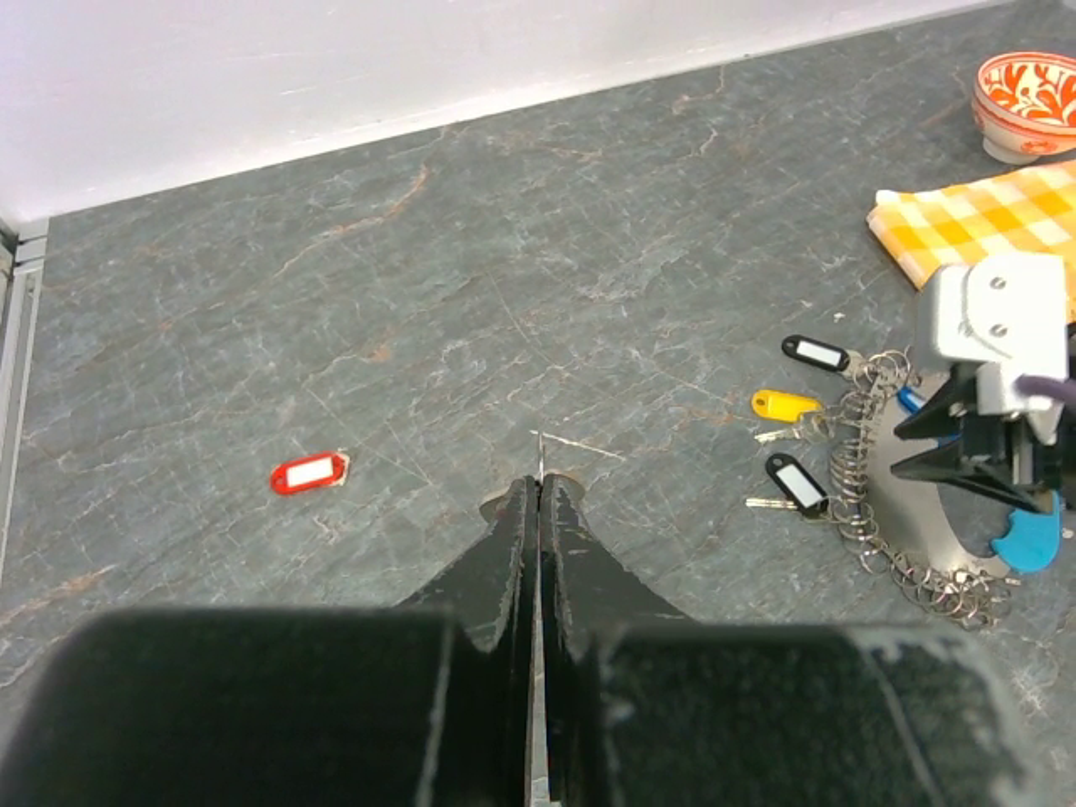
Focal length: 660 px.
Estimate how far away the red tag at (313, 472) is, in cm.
43.2
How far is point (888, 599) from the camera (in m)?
0.383
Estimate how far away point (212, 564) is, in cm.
40.9
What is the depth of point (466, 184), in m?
0.600
